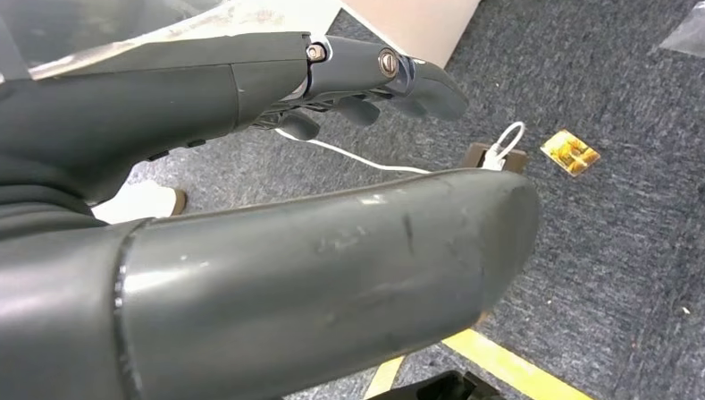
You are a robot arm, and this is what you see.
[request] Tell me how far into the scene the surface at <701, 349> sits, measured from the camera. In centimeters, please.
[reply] ~40.7 centimeters
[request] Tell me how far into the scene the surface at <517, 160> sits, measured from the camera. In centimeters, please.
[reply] ~56.6 centimeters
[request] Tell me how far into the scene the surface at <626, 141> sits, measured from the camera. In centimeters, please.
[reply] ~50.0 centimeters
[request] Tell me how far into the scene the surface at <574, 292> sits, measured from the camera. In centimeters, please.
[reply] ~48.2 centimeters
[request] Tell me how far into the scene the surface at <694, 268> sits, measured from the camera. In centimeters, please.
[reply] ~42.9 centimeters
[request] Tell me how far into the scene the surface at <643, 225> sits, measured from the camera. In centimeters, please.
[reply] ~46.4 centimeters
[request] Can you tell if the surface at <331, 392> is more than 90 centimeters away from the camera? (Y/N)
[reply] N
